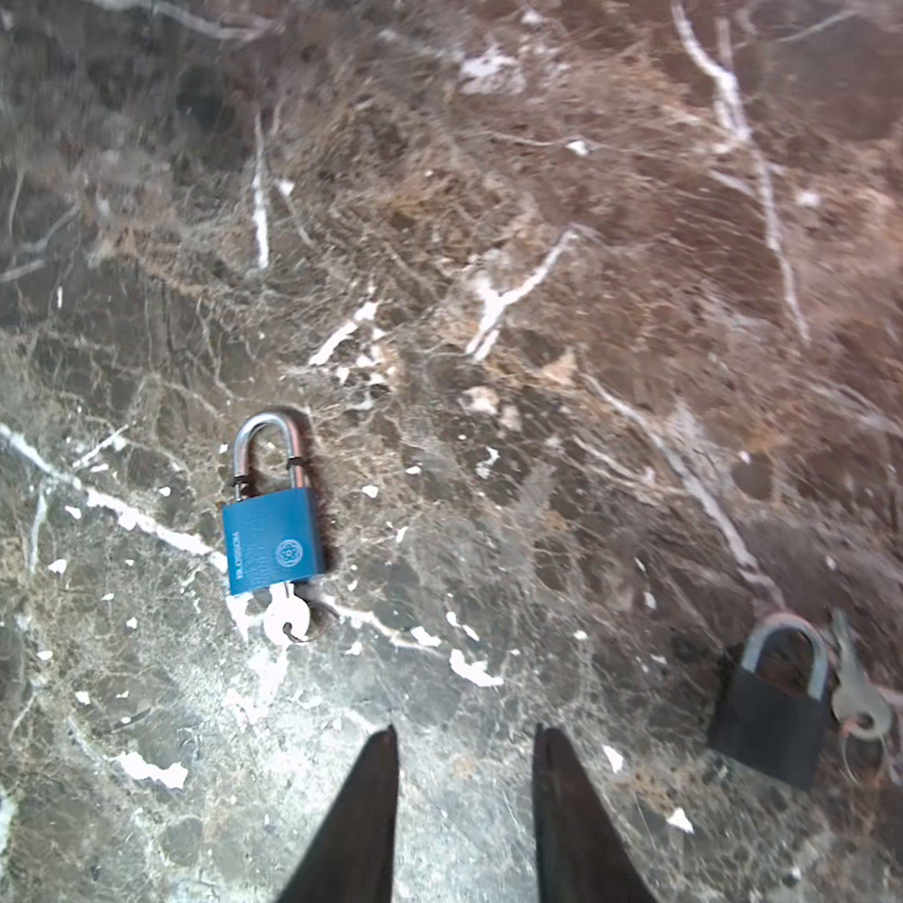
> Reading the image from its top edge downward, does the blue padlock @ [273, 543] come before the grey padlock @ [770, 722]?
yes
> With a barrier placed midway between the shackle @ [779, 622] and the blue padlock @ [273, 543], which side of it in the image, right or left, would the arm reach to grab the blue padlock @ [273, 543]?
left
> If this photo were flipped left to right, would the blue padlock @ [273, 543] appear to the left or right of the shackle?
right
